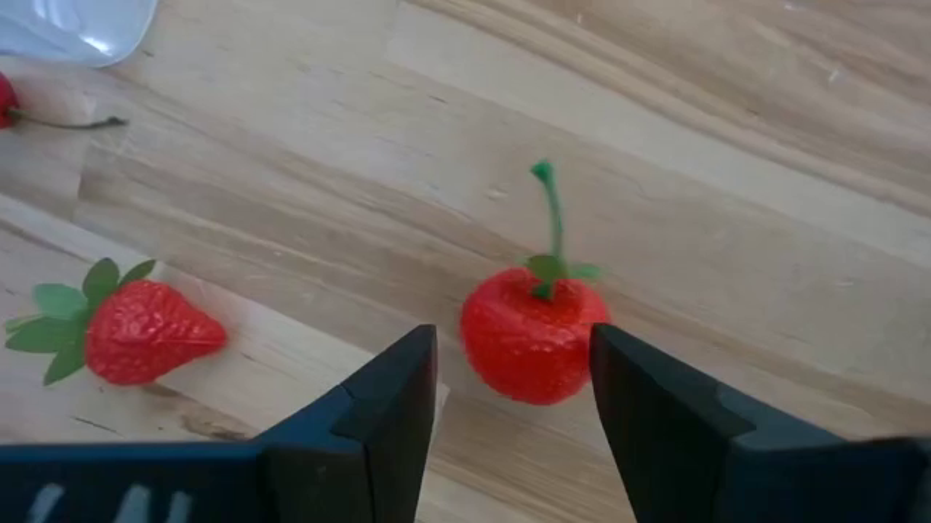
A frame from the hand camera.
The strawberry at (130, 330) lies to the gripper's left.
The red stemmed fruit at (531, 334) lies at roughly 121 millimeters from the camera.
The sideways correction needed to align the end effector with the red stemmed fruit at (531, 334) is 4 millimeters right.
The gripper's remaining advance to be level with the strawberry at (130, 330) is 29 millimeters.
